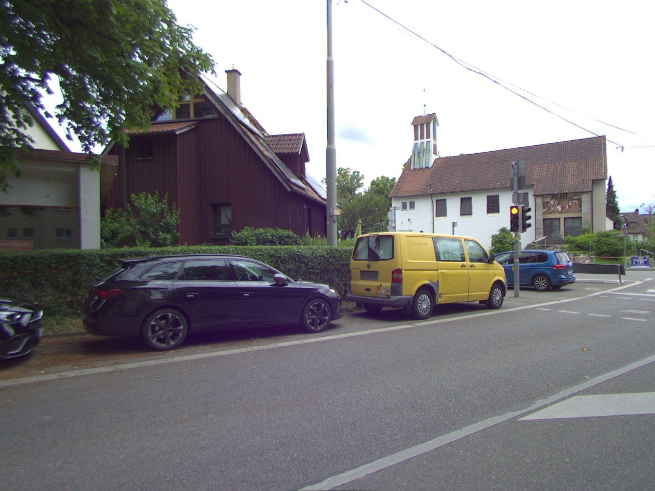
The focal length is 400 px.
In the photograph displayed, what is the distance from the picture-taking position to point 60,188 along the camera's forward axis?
488 inches

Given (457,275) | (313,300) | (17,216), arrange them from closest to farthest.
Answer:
(313,300)
(457,275)
(17,216)

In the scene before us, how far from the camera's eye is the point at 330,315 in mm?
7855

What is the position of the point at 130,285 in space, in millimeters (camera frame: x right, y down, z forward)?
(-2879, 565, 5977)

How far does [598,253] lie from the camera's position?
30345mm

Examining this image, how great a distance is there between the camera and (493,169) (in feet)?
166

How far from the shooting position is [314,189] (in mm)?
21071

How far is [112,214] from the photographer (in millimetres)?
17803

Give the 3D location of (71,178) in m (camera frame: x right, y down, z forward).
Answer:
(-7.80, -1.97, 12.55)

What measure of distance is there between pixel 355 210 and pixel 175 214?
907cm

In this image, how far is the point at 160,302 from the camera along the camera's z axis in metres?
6.37

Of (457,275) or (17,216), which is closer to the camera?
(457,275)

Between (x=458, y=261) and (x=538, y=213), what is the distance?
3987cm

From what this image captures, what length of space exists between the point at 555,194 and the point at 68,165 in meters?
45.7

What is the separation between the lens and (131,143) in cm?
1596

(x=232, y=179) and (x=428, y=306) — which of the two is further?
(x=232, y=179)

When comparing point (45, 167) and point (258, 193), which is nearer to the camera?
point (45, 167)

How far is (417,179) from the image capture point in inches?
2186

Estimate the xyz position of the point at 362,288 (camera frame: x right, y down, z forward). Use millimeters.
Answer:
(828, 969, 9430)

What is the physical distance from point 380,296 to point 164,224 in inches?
350

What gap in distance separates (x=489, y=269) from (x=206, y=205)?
11386mm

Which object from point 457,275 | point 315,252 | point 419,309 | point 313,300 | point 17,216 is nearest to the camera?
point 313,300

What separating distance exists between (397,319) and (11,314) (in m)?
6.64
